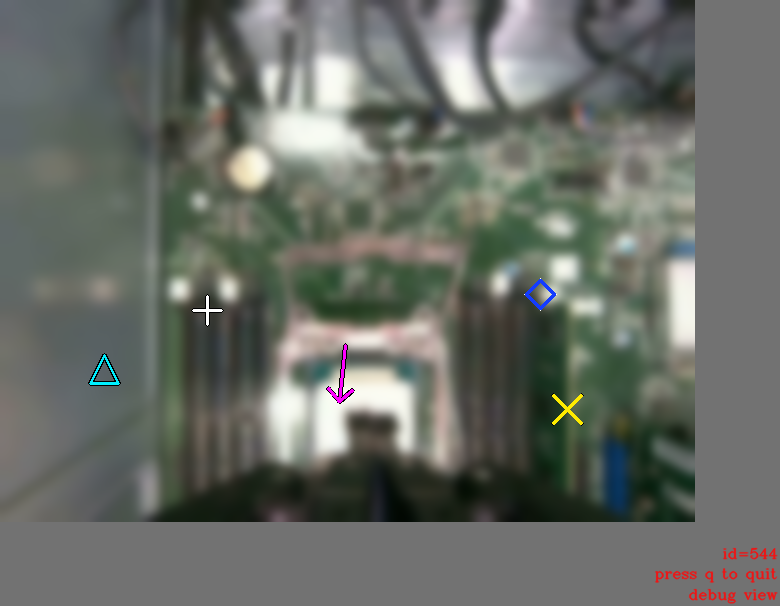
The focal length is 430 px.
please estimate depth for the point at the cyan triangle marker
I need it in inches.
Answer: 5.9 inches
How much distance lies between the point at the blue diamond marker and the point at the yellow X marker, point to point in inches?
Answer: 1.9 inches
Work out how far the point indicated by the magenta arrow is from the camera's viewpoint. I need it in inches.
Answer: 7.4 inches
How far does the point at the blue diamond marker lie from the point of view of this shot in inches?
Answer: 7.2 inches
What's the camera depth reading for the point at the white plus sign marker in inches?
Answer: 7.5 inches
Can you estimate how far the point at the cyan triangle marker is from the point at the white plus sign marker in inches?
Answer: 2.0 inches
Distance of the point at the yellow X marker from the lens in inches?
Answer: 6.6 inches
